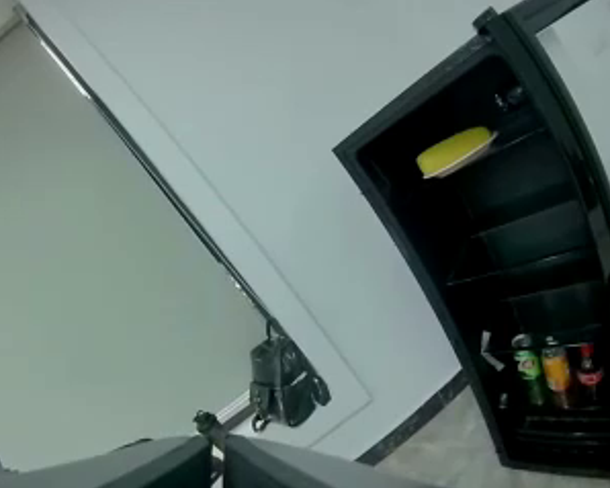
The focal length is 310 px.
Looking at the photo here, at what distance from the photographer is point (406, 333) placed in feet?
3.781

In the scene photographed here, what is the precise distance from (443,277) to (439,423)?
80.9cm

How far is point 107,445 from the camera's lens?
945 millimetres

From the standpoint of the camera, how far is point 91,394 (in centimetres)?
94.8

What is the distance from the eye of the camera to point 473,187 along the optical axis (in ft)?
2.718

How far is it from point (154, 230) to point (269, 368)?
0.695 meters

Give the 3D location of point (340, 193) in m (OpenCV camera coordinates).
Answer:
(0.123, -0.170, 1.081)

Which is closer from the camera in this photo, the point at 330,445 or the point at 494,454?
the point at 494,454

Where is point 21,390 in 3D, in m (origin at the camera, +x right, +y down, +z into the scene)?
(-1.151, 0.591, 0.841)

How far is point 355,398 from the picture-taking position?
110.5 centimetres

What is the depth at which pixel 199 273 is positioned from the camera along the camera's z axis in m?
1.151

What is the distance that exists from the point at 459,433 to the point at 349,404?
456mm

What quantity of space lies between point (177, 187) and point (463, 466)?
1.393m

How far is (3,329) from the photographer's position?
844 millimetres

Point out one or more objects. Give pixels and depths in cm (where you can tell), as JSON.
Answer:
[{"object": "corn", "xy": [457, 150], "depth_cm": 63.5}, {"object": "black fridge", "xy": [523, 251]}]

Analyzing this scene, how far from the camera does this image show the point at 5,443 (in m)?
0.774
